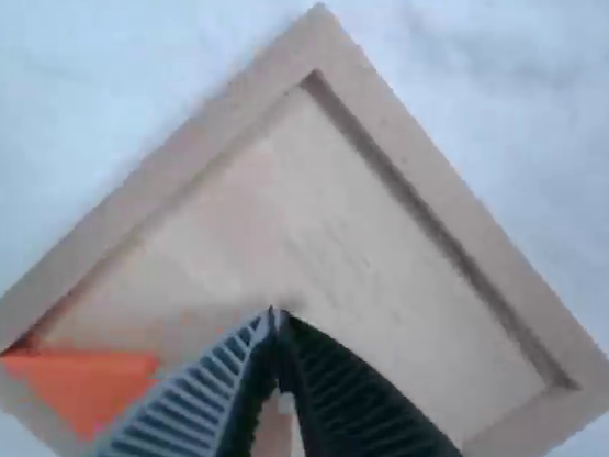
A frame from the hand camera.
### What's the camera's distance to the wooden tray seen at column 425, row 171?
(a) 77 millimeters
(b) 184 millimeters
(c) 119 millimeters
c

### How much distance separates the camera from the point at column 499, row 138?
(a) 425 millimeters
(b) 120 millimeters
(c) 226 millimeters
b

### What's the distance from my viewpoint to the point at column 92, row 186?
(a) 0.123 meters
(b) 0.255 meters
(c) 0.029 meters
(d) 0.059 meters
a

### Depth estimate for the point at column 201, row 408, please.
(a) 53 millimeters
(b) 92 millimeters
b

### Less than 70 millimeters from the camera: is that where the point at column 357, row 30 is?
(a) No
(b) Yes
a

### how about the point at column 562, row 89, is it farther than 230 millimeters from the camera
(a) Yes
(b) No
b

